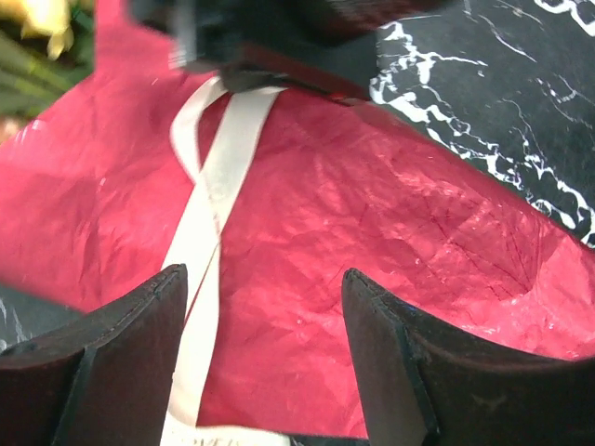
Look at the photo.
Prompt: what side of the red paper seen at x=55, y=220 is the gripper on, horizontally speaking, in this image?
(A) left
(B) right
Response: B

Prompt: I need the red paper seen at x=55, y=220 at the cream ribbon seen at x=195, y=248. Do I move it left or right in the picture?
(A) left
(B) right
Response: B

